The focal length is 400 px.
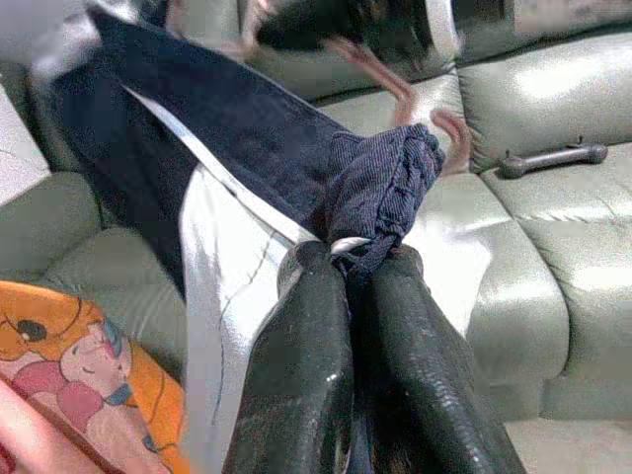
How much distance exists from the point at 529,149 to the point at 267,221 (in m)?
0.962

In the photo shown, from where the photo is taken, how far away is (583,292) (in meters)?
0.577

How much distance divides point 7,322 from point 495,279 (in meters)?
0.623

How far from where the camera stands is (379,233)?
0.079 meters

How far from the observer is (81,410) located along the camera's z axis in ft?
1.470

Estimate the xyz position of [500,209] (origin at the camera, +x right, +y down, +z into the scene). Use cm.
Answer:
(35.9, -5.4, 79.1)

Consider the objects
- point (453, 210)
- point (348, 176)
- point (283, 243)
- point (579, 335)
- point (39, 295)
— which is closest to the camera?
point (348, 176)

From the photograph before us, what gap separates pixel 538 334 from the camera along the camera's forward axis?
570 millimetres

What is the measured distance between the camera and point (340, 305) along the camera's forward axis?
6.6cm

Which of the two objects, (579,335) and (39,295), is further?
(579,335)

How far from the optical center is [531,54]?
0.932 meters

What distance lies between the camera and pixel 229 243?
13.8 centimetres

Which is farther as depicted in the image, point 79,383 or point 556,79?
point 556,79

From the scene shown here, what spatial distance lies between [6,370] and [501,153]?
988 mm

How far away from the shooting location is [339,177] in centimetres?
10.0

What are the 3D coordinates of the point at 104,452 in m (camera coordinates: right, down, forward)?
(-0.246, 0.247, 0.456)

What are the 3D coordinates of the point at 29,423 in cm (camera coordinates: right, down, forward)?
(-30.8, 19.8, 42.4)

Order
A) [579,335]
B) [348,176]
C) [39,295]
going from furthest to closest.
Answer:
[579,335] → [39,295] → [348,176]

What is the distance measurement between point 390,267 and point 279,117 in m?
0.099

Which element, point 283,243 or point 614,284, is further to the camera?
point 614,284

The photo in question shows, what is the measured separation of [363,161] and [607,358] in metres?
0.665

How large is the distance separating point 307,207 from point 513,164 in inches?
33.87

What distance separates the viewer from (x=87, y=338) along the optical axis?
1.446 ft
